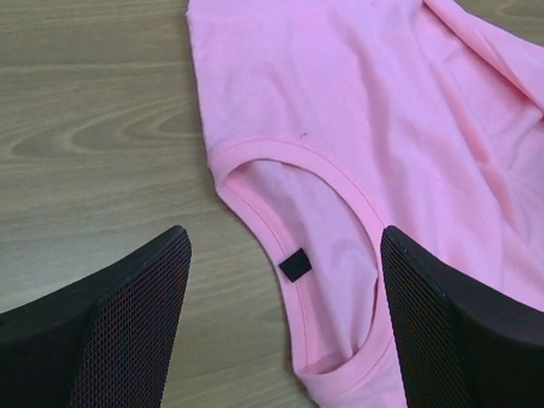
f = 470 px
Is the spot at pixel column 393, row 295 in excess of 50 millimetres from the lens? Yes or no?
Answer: yes
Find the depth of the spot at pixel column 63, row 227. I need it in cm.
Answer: 30.7 centimetres
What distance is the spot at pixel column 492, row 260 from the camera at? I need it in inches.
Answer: 14.4 inches
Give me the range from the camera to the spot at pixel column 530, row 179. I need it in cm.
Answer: 40.2 centimetres
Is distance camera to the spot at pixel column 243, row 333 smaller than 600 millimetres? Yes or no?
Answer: yes
